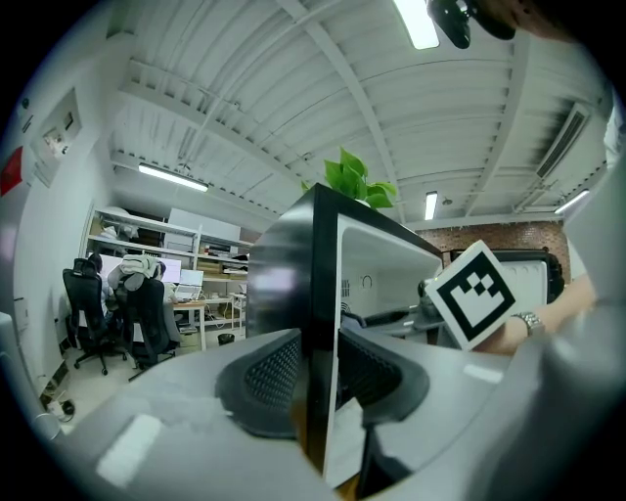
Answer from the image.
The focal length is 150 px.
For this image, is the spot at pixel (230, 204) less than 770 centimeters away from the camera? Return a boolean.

True

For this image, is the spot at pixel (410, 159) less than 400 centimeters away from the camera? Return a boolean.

True

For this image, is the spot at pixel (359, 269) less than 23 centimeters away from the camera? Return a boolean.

False

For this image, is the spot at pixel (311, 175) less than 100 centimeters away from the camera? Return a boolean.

False

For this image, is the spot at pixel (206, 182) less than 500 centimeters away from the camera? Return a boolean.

True

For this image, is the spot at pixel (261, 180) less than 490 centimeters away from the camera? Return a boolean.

True

